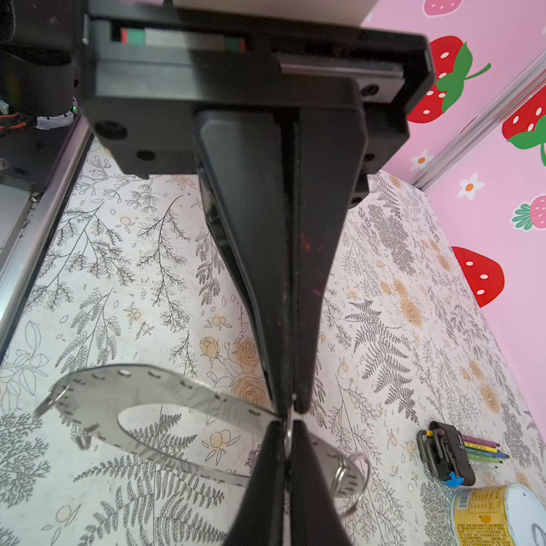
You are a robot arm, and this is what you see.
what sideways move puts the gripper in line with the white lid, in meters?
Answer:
0.243 right
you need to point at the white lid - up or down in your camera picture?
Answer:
down
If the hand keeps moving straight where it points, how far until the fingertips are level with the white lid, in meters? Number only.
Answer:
0.097
